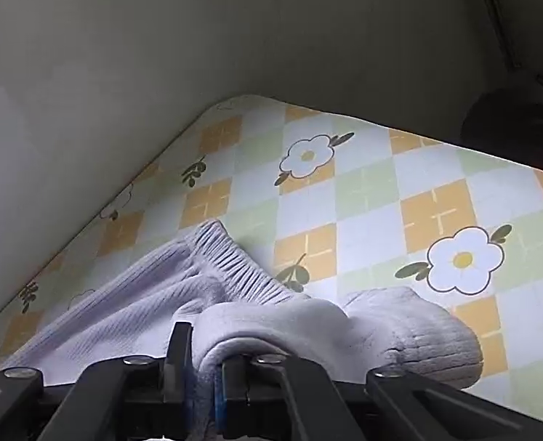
Compare the bench seen at (530, 229) with point (506, 400): which one is closer to the camera?
point (506, 400)
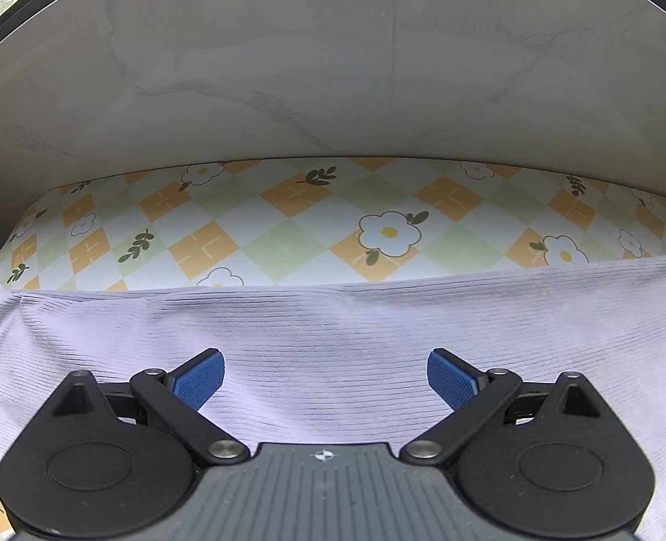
Compare the desk seen at (282, 225) with point (487, 272): which one is closer to the camera?
point (487, 272)
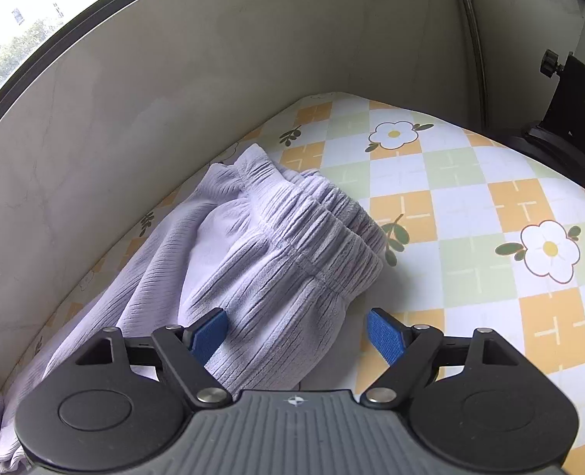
Compare point (536, 300) with point (93, 63): which one is closer to the camera?
point (536, 300)
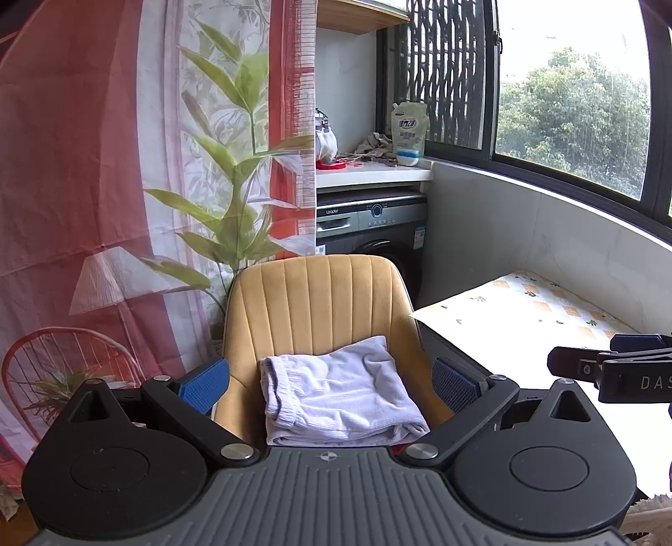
Compare the yellow ribbed chair seen at (315, 303) with the washing machine seen at (374, 235): which one is closer to the camera?
yellow ribbed chair
